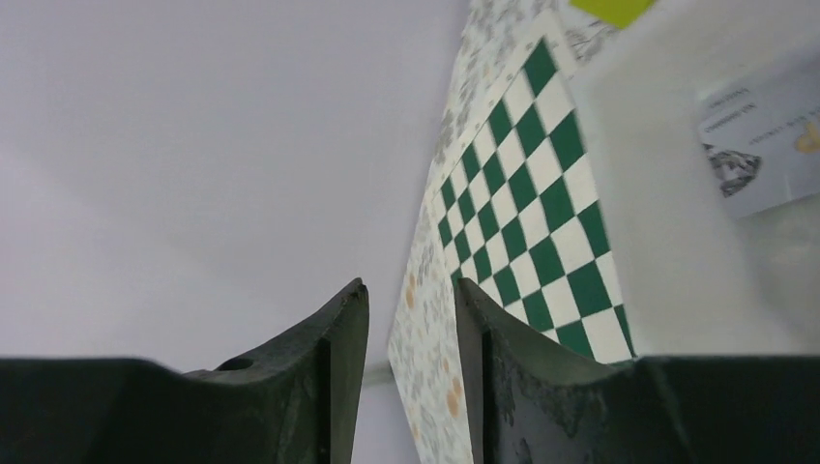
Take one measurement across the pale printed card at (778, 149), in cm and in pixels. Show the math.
Physical span ≈ 6.3 cm
Opposite edges: (754, 73), (794, 200)
Apparent span = √((794 − 754)² + (200 − 73)²) = 133 px
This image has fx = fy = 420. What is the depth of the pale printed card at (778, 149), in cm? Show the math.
Depth = focal length × physical span / apparent span = 420 × 6.3 / 133 = 19.9 cm
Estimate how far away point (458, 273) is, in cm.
53.7
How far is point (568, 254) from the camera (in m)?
0.339
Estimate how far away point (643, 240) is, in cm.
19.3
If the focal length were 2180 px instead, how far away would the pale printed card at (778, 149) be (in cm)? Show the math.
Depth = focal length × physical span / apparent span = 2180 × 6.3 / 133 = 103.3 cm
